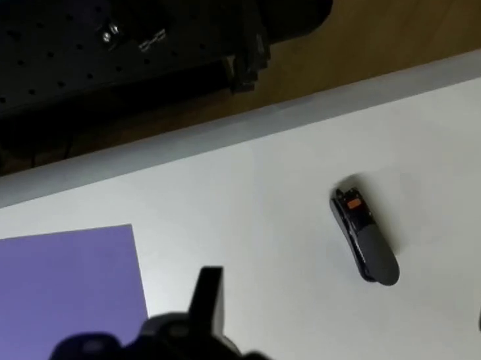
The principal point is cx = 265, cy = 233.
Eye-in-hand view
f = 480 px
**What is the 3D position of the black stapler relative to the camera, given as x, y, z in millimetres with axes x right, y down, z forward?**
(121, 5, 581)

